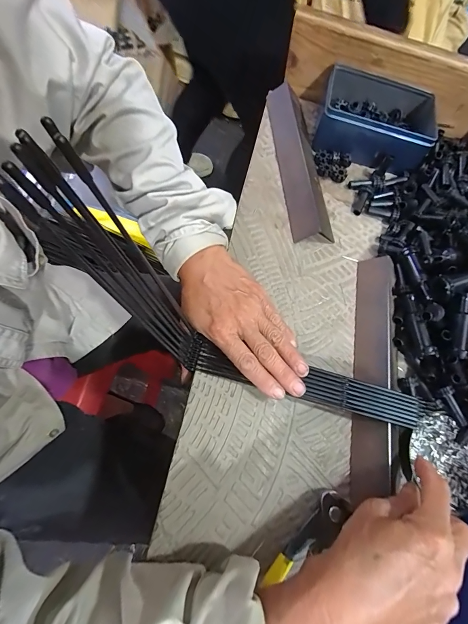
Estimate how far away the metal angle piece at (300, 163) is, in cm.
40.0
